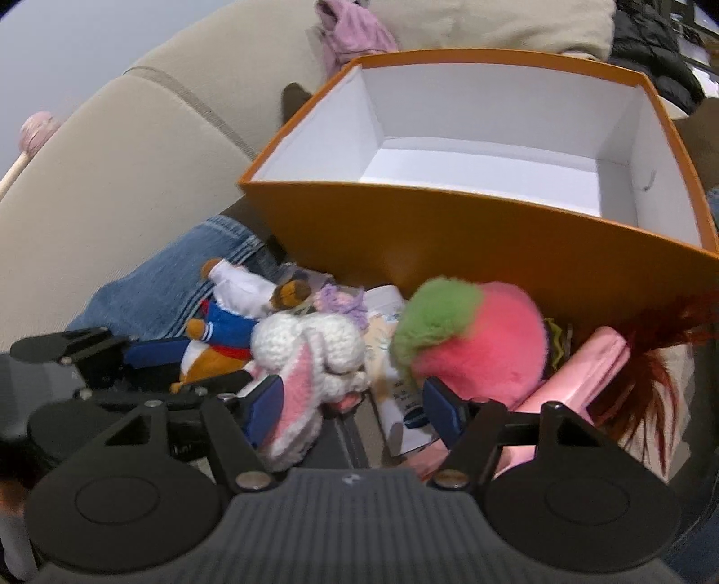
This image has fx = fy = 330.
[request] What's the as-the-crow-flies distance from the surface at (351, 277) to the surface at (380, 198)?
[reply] Approx. 0.099 m
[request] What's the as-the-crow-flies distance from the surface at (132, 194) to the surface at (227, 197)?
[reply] Approx. 0.117 m
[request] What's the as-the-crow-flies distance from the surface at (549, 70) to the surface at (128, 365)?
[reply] Approx. 0.412 m
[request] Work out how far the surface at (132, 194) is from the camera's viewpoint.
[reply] Approx. 0.291 m
